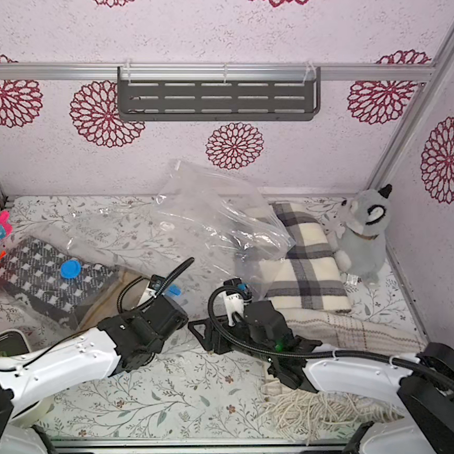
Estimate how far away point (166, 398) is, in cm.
85.1
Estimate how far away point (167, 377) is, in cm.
87.7
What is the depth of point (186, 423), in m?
0.816
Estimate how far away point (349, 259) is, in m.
1.020
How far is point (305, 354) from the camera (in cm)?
65.4
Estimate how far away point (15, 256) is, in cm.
100.7
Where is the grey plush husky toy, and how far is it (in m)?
(353, 246), 0.987 m
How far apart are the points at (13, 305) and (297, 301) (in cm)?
70.5
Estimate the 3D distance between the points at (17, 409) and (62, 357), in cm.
8.1
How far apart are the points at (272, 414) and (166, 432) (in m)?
0.223
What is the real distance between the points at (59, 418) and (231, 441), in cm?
36.2
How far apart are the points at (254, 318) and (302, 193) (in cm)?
72.6
